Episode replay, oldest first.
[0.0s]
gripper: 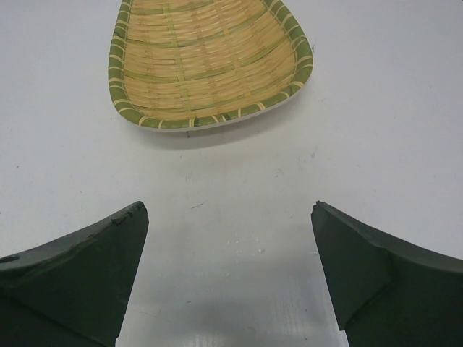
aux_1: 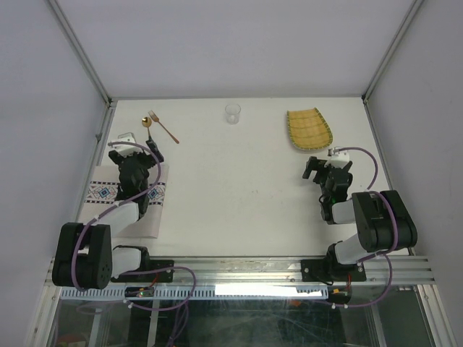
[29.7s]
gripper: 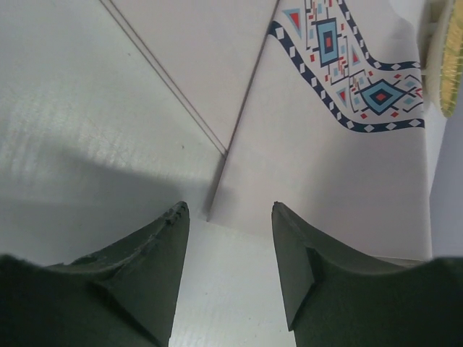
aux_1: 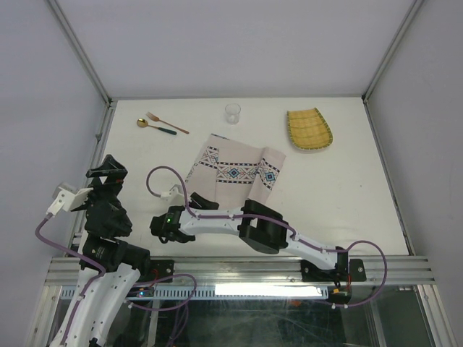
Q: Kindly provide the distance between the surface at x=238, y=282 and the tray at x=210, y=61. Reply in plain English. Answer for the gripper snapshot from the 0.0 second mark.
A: Around 20.0 centimeters.
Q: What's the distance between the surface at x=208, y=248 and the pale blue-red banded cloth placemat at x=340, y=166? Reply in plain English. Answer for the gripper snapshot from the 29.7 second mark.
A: Roughly 15.4 centimeters.
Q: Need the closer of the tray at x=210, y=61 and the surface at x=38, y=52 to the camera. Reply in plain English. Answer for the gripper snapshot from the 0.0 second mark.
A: Should be the tray at x=210, y=61.
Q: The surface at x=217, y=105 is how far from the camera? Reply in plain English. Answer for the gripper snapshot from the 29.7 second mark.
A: Estimated at 15.8 centimeters.
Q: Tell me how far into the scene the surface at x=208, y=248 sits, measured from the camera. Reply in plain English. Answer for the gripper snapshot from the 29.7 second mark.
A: Close to 16.9 centimeters.
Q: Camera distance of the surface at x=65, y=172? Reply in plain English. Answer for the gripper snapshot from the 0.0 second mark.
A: The camera is 23.3 centimeters from the surface at x=65, y=172.
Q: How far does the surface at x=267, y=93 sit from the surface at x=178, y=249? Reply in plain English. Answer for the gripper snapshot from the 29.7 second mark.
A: Estimated: 11.6 centimeters.
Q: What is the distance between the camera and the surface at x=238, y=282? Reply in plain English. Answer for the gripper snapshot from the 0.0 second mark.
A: Close to 18.1 centimeters.
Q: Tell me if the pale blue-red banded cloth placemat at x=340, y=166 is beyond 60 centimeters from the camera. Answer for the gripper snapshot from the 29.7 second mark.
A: No
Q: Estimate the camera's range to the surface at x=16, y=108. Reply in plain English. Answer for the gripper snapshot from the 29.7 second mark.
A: I'd estimate 9.5 centimeters.
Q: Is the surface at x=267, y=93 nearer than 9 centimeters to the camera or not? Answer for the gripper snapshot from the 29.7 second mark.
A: No
